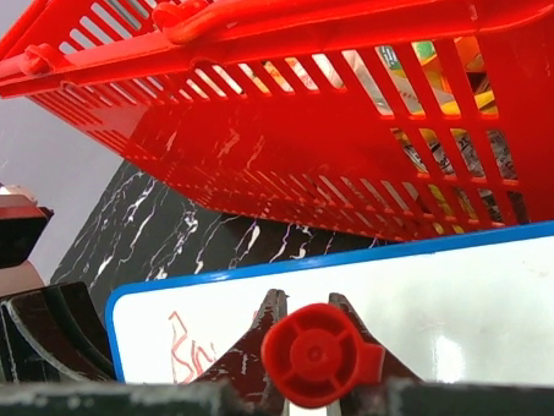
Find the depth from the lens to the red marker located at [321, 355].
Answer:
73 mm
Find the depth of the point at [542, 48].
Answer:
140 mm
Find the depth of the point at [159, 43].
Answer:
222 mm
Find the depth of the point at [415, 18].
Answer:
138 mm
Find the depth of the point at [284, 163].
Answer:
312 mm
